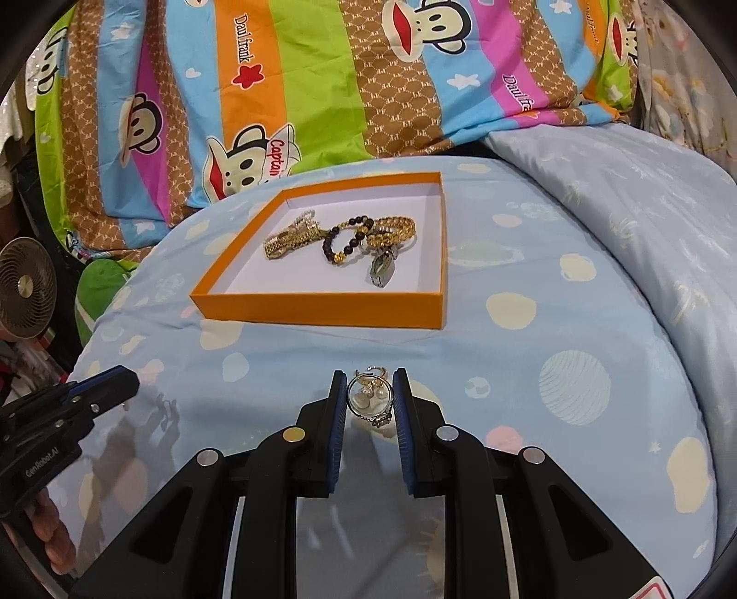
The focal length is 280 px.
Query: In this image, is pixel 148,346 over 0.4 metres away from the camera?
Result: no
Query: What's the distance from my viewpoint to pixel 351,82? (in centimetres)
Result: Close to 41.5 centimetres.
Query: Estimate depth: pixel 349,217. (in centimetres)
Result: I'd say 31.0 centimetres.
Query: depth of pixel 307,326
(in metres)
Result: Maybe 0.204 metres.
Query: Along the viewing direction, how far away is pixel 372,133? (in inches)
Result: 17.2 inches or so.
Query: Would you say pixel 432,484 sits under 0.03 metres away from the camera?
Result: no
